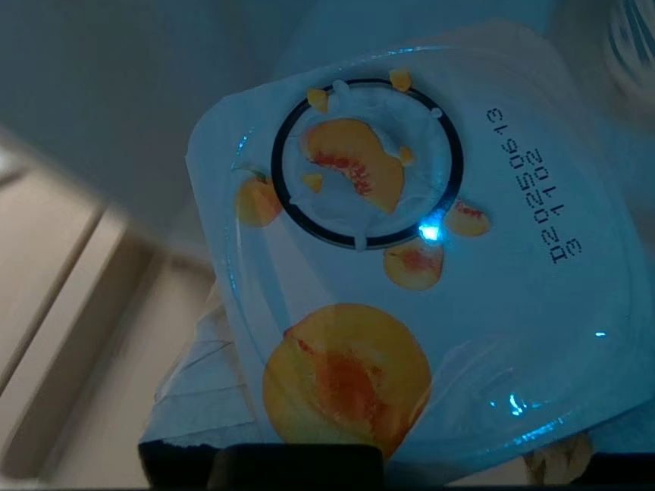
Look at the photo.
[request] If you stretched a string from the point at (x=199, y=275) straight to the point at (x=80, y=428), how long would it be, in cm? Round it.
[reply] approximately 9 cm
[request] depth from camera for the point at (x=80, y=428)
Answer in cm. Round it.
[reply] approximately 24 cm
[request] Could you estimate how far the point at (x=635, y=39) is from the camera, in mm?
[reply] approximately 157 mm
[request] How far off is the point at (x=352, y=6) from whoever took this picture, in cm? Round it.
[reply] approximately 21 cm
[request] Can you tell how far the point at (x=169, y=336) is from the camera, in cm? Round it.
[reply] approximately 24 cm
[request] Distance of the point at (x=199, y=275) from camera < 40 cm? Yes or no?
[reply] yes
